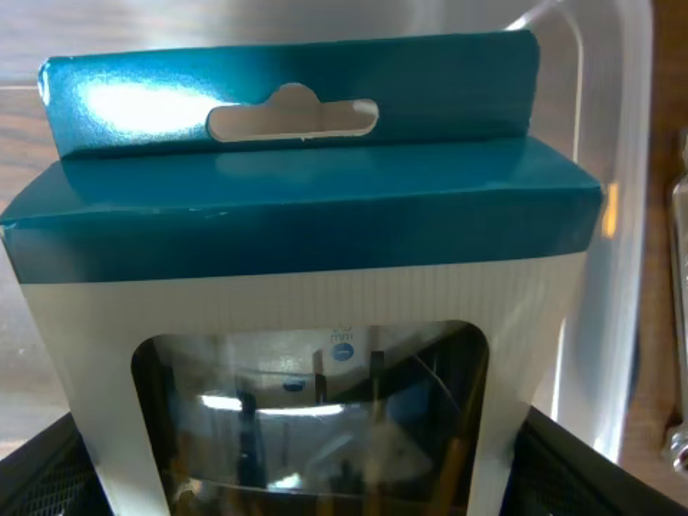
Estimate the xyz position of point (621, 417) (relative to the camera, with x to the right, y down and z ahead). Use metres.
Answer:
(0.133, 0.077, 0.237)

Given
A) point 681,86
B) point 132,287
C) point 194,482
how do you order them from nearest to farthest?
1. point 132,287
2. point 194,482
3. point 681,86

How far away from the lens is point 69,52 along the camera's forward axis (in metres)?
0.177

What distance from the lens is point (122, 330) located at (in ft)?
0.194

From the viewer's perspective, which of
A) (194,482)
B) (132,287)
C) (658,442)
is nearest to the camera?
(132,287)

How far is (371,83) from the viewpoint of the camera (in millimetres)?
66

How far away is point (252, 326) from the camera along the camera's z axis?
0.062 m

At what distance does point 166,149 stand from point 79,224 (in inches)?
0.75

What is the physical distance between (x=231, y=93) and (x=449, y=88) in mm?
31

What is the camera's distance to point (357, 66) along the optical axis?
6.5 centimetres

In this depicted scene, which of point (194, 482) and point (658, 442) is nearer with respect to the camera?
point (194, 482)

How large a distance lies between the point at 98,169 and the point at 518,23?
195 millimetres

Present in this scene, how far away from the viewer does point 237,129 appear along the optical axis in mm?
66

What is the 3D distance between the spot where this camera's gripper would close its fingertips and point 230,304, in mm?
45

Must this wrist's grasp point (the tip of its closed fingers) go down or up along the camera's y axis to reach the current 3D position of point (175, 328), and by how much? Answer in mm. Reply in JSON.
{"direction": "up", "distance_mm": 25}

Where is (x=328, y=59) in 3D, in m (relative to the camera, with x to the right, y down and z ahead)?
(-0.002, -0.027, 0.064)

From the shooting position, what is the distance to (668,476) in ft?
0.808

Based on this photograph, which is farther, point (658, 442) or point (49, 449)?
point (658, 442)

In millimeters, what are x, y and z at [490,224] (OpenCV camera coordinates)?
(18, -4, 58)

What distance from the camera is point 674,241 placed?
0.226m

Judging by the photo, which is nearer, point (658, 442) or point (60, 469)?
point (60, 469)

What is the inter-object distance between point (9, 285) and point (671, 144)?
0.298 m

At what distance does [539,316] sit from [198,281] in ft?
0.149

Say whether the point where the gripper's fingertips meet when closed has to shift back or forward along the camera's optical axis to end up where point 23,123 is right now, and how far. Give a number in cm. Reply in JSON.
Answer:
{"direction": "forward", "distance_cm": 8.5}

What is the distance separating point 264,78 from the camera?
0.209 feet

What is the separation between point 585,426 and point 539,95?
15.7 cm

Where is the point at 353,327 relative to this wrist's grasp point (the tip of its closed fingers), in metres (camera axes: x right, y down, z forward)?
(0.011, -0.024, -0.026)
